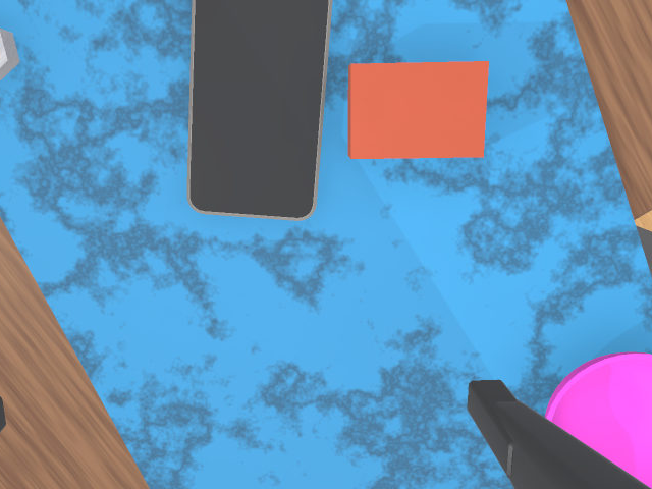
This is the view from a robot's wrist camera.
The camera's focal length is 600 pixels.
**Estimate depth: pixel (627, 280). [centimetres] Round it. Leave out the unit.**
34

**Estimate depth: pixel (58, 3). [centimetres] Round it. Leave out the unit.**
30

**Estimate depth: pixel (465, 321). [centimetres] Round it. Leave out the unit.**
35

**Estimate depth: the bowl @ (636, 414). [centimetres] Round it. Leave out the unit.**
36

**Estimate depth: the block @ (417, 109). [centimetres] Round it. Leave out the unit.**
29

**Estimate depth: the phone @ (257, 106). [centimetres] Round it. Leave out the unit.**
31

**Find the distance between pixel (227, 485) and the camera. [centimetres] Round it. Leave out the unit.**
37

